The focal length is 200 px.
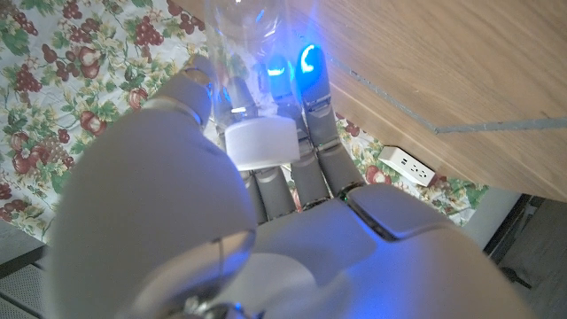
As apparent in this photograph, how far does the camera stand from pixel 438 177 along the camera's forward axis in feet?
2.015

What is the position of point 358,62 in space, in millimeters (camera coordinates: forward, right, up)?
(318, 127, 150)

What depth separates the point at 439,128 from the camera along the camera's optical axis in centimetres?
35.0

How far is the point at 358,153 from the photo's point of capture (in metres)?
0.636

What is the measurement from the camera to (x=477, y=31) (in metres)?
0.174

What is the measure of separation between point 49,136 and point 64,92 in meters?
0.141

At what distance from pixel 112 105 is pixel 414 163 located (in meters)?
0.926

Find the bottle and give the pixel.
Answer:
(244,53)

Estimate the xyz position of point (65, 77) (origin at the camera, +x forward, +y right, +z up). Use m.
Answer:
(0.623, -0.672, 0.250)

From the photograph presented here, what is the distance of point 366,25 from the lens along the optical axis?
0.239 m

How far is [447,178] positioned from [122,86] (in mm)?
1040

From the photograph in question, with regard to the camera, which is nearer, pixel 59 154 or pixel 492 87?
pixel 492 87

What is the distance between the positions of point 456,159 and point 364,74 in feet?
0.916

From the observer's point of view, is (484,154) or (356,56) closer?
(356,56)

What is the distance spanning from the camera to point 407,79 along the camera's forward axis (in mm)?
284

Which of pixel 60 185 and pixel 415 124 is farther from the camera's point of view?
pixel 60 185

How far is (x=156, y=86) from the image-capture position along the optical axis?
2.016 ft

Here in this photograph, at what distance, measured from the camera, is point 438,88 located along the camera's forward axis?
0.865ft
